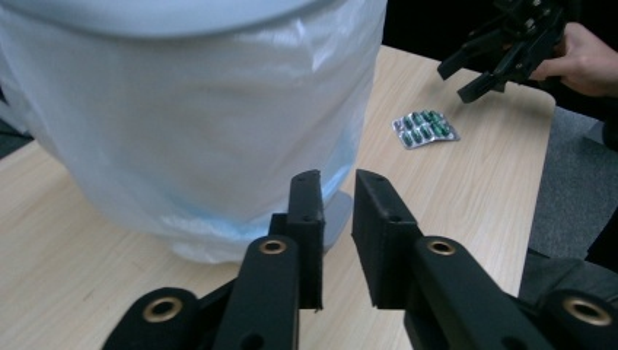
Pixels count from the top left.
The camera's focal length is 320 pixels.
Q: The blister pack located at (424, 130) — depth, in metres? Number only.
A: 0.420
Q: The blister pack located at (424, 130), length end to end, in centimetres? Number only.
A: 7.3
